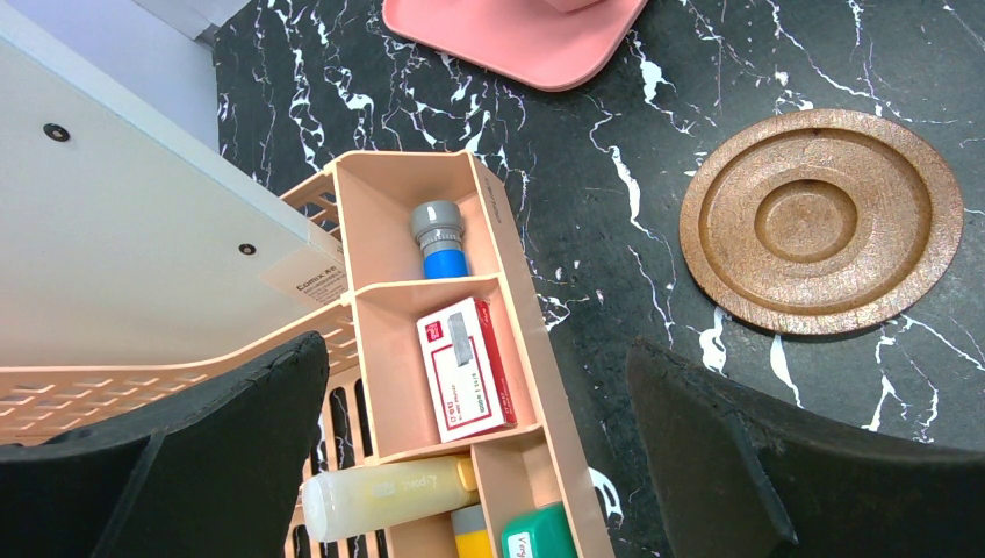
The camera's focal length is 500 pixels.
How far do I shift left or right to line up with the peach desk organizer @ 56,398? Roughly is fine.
Left: 0.23 m.
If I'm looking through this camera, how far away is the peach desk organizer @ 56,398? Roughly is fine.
0.26 m.
